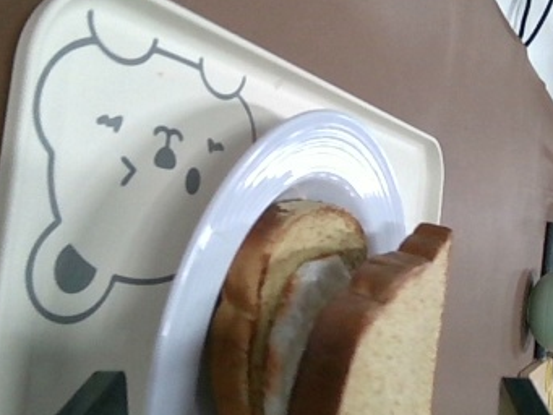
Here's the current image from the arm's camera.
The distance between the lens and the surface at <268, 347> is 25.4 centimetres.
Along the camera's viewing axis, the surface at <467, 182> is 60.9 centimetres out.
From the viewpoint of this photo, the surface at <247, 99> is 28.7 centimetres away.
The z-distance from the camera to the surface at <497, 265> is 74.5 centimetres.
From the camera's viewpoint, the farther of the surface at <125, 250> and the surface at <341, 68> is the surface at <341, 68>.
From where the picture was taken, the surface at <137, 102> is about 23.1 centimetres away.
